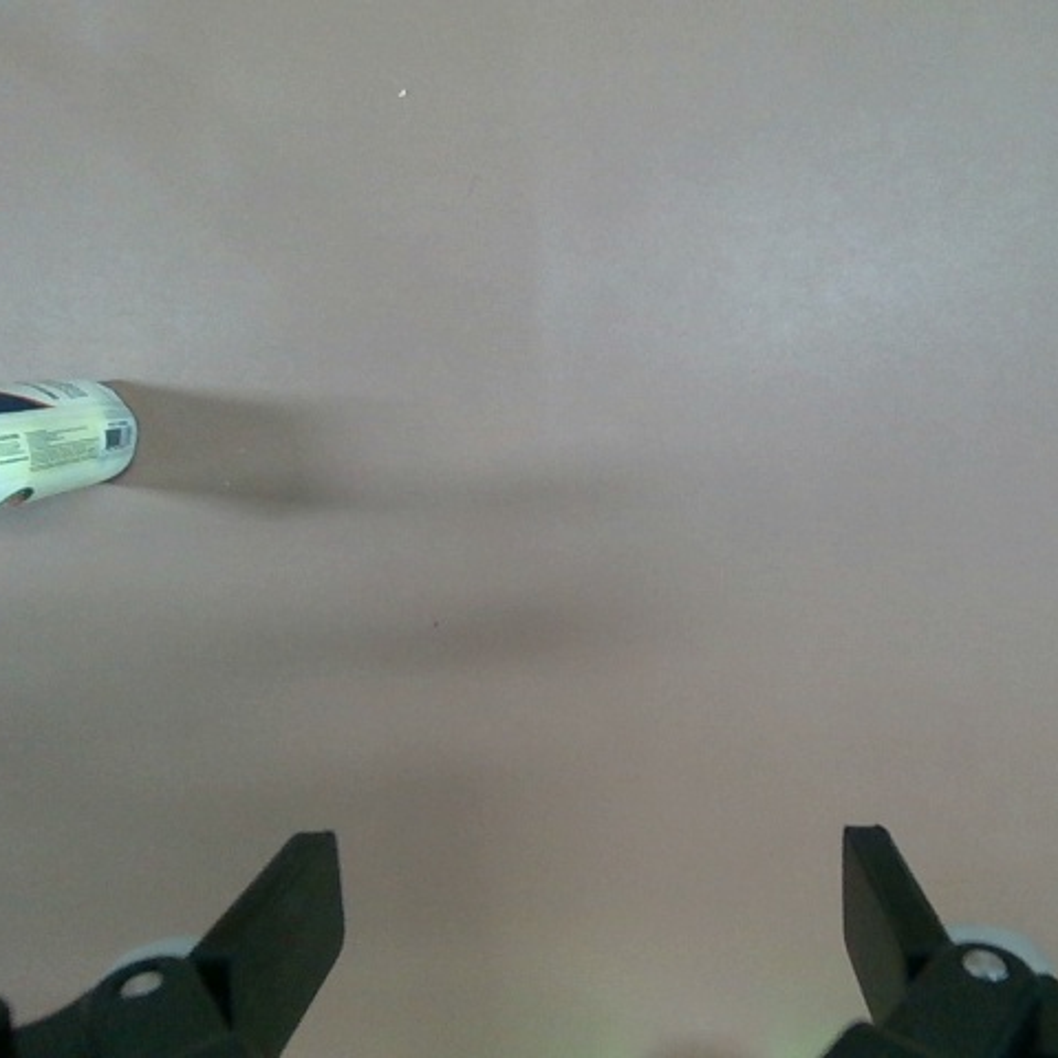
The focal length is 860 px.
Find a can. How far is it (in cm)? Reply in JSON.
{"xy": [18, 441], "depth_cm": 48.9}
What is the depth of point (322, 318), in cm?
59.0
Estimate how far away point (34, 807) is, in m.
0.662
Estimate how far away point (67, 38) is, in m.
0.559
